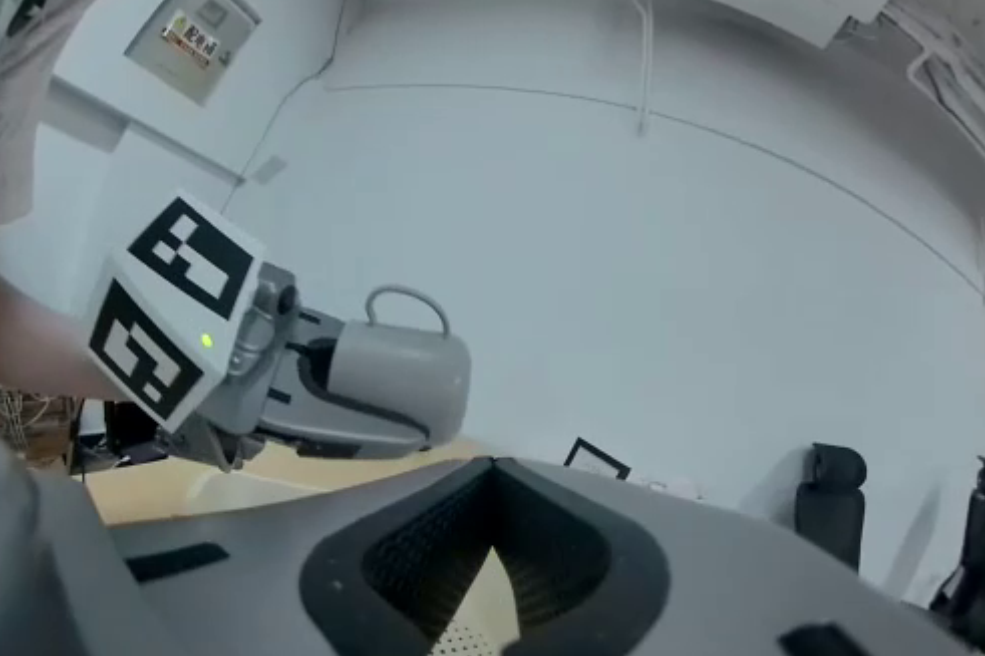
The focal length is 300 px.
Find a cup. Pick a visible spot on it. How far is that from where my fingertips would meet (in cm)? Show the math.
Where the fingertips would meet: at (468, 458), depth ≈ 10.7 cm
Cup: at (400, 370), depth ≈ 19.0 cm
Forward = object depth - fingertip depth = 19.0 - 10.7 = 8.3 cm
Right of the fingertips ≈ -4.9 cm
Down from the fingertips ≈ -1.8 cm
Total distance = sqrt(forward^2 + right^2 + down^2) = sqrt(8.3^2 + (-4.9)^2 + (-1.8)^2) = 9.8 cm
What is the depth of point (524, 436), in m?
0.995
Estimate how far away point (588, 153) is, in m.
1.056
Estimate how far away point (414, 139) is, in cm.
122.8
